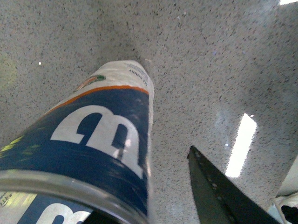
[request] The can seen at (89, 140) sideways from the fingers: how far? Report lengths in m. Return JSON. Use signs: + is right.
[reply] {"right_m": -0.032}
